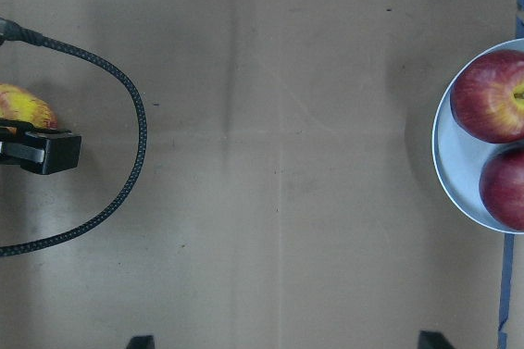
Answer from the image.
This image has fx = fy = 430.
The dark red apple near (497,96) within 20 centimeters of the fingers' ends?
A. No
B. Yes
A
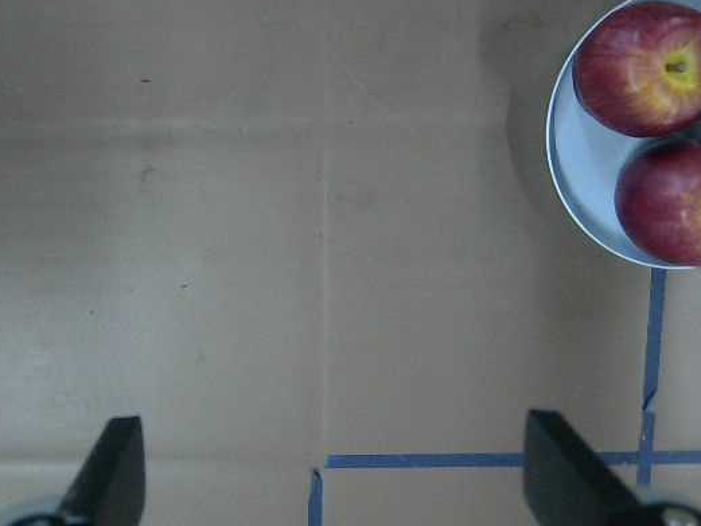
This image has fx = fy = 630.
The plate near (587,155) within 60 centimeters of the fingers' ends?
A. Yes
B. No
A
